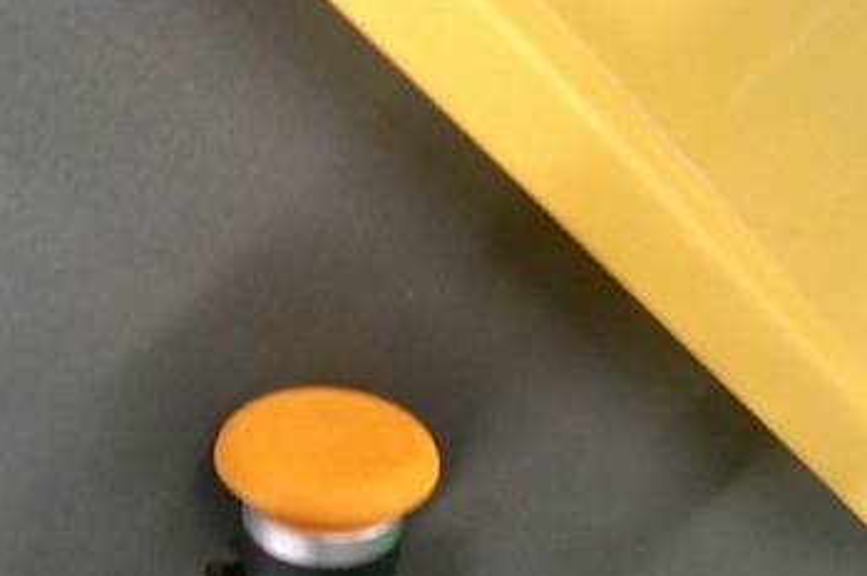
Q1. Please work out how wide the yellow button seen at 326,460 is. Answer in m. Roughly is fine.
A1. 0.04

